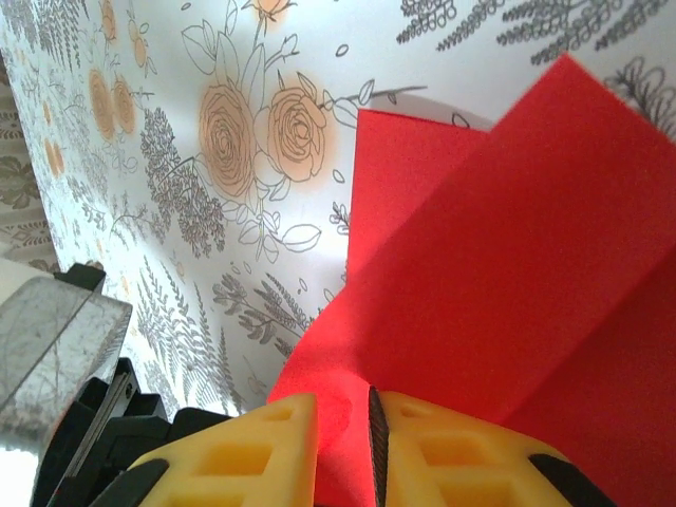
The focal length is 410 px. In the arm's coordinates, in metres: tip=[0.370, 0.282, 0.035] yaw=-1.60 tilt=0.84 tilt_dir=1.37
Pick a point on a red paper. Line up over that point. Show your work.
Red paper: pixel (477, 312)
Spot straight below the gripper: (365, 398)
Gap right in the picture ≈ 0.023 m
Gap up in the picture ≈ 0.029 m
Picture right, in the arm's axes = (cos(yaw), sin(yaw)) = (cos(-1.60), sin(-1.60)) = (-0.029, -1.000)
Picture up, in the arm's axes = (-sin(yaw), cos(yaw)) = (1.000, -0.029)
Move = gap right × picture right + gap up × picture up = 0.023 × (-0.029, -1.000) + 0.029 × (1.000, -0.029) = (0.028, -0.024) m
Goal = tip + move = (0.370, 0.282) + (0.028, -0.024) = (0.398, 0.258) m
Length of the move = √(0.028² + (-0.024)²) = 0.037 m
Already lined up (within 0.02 m)? 0.037 ≥ 0.02, so no
